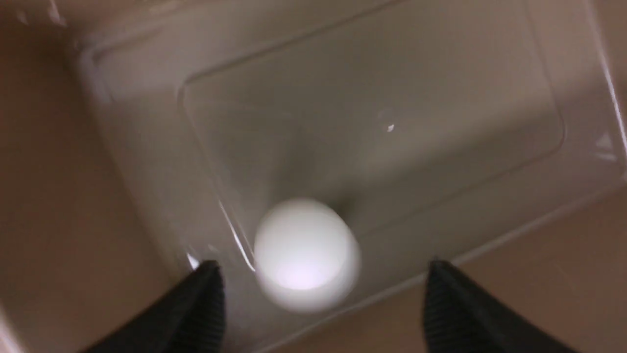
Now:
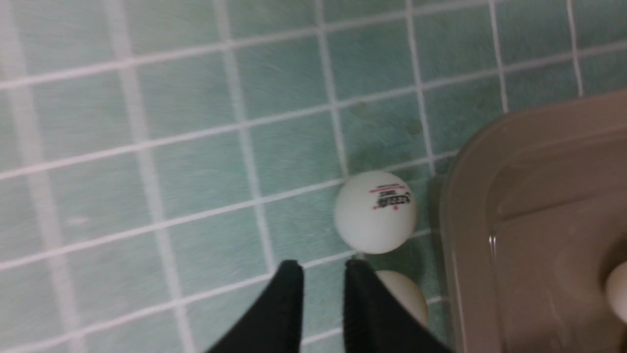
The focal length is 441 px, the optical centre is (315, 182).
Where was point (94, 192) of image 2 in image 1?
out of view
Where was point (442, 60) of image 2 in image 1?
out of view
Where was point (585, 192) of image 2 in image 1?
[289, 33]
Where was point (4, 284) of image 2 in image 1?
out of view
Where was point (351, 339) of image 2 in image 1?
on the gripper
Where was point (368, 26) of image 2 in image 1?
out of view
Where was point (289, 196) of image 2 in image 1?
out of view
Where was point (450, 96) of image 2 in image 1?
out of view
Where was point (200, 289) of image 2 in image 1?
out of view
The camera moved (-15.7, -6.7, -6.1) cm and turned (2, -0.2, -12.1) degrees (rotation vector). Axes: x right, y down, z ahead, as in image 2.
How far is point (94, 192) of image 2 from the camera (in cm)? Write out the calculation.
In image 1: out of view, so can't triangulate
Depth by eye ≈ 22.1 cm
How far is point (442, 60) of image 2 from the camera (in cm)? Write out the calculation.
In image 1: out of view, so can't triangulate
Depth by eye ≈ 24.7 cm
